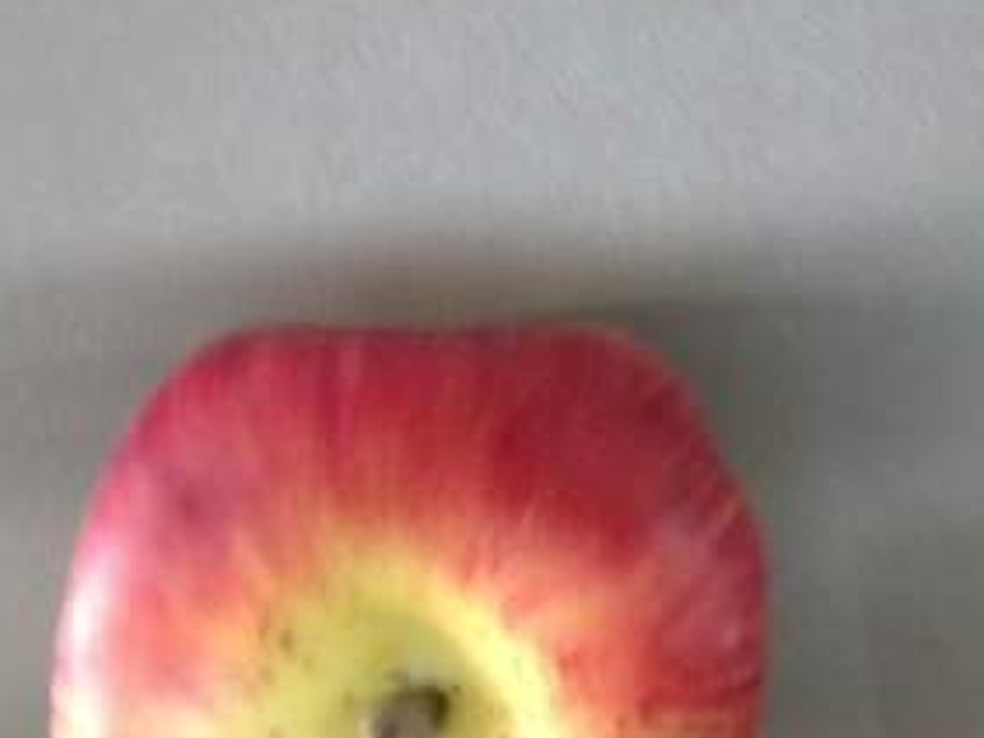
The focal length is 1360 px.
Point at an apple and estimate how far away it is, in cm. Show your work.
Position in the image: (411, 680)
Edge pixels: (54, 675), (761, 675)
Size in pixels = 761 - 54 = 707 px
Real size ~ 6.2 cm
Depth = focal length * real size / size in pixels = 1360 * 6.2 / 707 = 11.9 cm
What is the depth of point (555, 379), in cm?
11.9
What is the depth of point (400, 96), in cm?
16.4
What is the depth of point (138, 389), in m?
0.167
